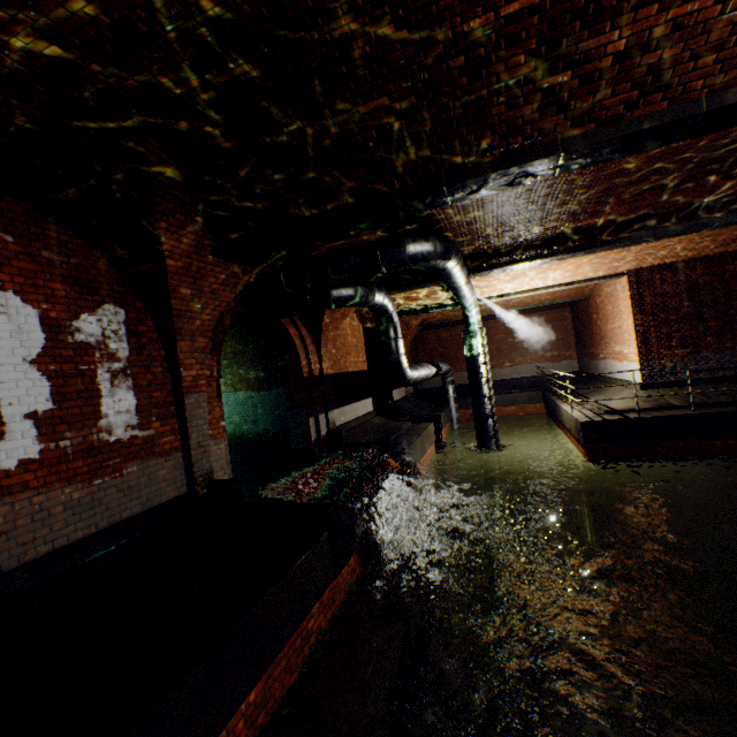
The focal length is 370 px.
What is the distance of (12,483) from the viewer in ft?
12.8

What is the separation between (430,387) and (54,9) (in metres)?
23.2

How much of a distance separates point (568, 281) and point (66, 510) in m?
14.3

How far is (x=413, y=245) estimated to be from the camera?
6.46 meters

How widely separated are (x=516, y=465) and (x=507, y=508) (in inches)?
313

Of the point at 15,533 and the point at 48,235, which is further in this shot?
the point at 48,235

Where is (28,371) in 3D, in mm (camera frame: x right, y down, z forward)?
(-3831, 32, 4148)

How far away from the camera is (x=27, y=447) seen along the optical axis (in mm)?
4047

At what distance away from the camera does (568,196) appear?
6340mm

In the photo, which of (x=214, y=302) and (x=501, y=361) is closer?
(x=214, y=302)

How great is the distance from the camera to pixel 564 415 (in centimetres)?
1329

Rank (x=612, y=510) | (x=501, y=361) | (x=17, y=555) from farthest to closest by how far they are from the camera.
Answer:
(x=501, y=361) → (x=612, y=510) → (x=17, y=555)

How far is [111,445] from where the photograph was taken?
491 centimetres

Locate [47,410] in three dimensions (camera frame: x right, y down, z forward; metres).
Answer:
(-3.72, 0.49, 4.28)

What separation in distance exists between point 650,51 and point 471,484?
64.2 ft

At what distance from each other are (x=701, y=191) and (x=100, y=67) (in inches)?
355

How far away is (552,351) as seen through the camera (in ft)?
72.2

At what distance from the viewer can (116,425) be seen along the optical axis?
501cm

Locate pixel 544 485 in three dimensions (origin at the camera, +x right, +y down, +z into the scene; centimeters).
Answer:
(899, 598, 1886)

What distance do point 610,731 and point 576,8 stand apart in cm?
1122

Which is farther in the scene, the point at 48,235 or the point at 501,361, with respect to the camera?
the point at 501,361

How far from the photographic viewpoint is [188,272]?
548 centimetres

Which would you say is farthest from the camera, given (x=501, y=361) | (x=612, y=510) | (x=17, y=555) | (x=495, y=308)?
(x=501, y=361)
